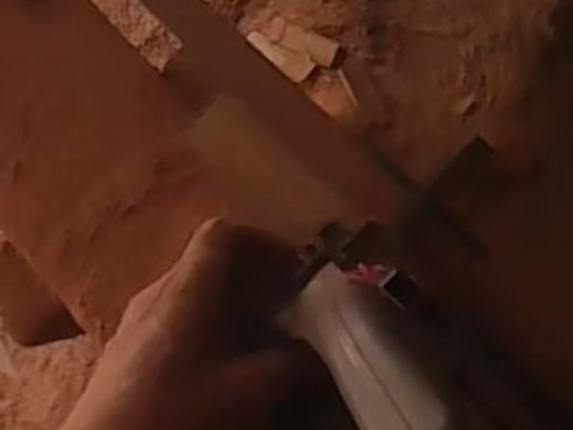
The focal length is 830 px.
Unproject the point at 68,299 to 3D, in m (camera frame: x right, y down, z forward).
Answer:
(-0.148, 0.057, 0.569)

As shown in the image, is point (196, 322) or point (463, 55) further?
point (463, 55)

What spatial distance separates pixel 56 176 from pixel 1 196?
0.149 ft

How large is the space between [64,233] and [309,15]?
64.7 centimetres

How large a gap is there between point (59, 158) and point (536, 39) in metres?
0.610

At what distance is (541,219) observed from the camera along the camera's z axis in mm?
1022

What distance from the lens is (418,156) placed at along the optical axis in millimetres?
1089

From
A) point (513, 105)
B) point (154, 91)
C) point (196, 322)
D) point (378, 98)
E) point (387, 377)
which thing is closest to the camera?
point (387, 377)

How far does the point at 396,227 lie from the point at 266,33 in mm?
835

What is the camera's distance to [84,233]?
563 millimetres

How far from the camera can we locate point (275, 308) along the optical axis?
373 mm

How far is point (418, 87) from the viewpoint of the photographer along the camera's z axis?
3.548 ft

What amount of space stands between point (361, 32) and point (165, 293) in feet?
2.659

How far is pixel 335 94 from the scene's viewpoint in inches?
43.06

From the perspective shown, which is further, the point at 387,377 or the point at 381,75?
the point at 381,75

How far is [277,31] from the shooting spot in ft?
3.764

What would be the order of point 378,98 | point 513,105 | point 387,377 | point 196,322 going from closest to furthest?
1. point 387,377
2. point 196,322
3. point 513,105
4. point 378,98

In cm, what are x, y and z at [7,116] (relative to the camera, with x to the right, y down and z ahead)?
(-19.7, -6.9, 58.9)

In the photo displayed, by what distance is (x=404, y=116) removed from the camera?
109.0cm

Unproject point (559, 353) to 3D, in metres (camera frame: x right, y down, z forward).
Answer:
(0.333, 0.168, 1.007)

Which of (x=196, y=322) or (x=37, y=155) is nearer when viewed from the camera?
(x=196, y=322)

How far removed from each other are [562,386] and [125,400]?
789 millimetres

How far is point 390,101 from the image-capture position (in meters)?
1.089
